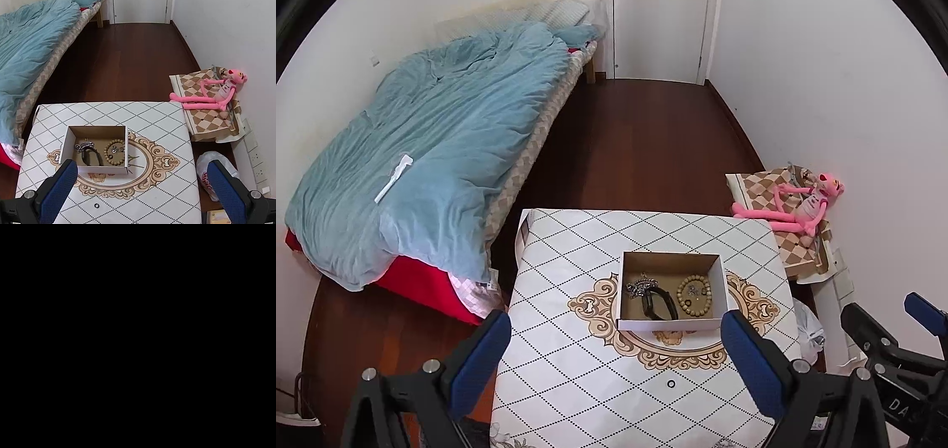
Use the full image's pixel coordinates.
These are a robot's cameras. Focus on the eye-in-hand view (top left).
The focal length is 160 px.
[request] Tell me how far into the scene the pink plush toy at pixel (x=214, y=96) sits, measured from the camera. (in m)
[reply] 0.879
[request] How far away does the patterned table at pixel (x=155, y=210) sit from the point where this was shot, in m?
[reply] 0.355
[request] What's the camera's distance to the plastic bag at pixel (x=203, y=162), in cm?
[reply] 78.2
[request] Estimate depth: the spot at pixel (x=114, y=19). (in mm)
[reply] 2140
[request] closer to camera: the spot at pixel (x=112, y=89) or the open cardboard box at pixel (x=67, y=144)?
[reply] open cardboard box at pixel (x=67, y=144)
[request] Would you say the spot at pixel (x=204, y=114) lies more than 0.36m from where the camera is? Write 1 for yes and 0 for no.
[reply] 1
